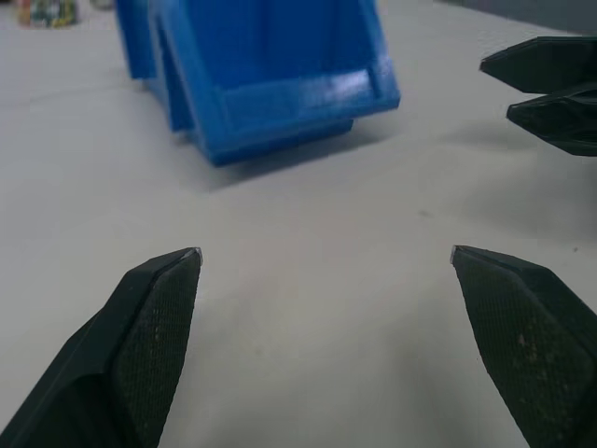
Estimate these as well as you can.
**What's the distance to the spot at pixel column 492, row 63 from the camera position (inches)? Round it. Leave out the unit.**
8

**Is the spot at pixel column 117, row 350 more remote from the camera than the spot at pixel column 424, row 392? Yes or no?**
no

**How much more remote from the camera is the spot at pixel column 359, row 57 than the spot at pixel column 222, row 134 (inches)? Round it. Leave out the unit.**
2

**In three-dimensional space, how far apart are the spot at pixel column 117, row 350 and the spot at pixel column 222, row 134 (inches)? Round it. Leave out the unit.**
5

